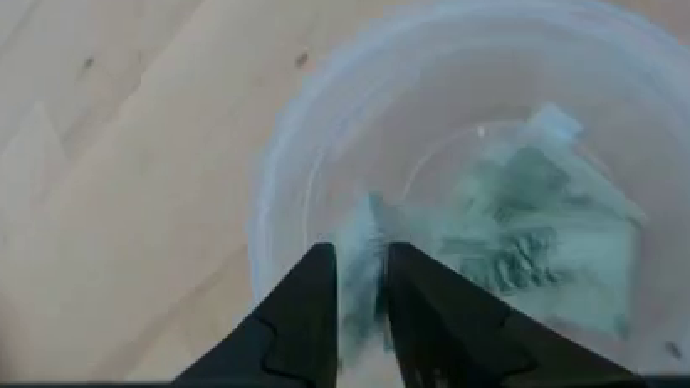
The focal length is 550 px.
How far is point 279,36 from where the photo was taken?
0.697 feet

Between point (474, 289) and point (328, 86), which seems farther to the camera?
point (328, 86)

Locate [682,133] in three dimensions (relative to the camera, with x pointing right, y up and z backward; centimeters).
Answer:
(9.3, 1.7, -15.5)

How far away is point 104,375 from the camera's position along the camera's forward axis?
0.766 feet

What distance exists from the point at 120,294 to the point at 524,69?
187 mm

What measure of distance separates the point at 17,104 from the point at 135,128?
0.09 meters

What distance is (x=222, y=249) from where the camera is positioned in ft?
0.70

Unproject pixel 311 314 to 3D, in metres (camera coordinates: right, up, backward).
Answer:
(-0.005, -0.016, -0.075)

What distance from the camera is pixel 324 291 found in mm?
83

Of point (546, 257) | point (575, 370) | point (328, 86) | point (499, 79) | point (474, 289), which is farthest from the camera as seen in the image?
point (328, 86)

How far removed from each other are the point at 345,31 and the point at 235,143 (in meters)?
0.06

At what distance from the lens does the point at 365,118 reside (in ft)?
0.64

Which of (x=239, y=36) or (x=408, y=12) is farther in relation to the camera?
(x=239, y=36)

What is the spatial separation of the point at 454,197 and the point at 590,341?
55mm

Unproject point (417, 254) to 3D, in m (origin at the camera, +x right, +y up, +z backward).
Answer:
(0.013, -0.011, -0.101)

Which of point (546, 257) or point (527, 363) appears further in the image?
point (546, 257)

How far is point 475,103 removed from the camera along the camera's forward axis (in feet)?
0.59

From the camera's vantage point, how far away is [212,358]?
64mm

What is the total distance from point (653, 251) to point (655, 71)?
51 mm

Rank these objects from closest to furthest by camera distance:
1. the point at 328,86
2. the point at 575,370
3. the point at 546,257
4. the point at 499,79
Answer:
the point at 575,370, the point at 546,257, the point at 499,79, the point at 328,86

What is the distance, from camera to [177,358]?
21.9cm

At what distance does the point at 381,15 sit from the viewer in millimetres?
195

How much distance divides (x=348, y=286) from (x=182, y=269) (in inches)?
5.24
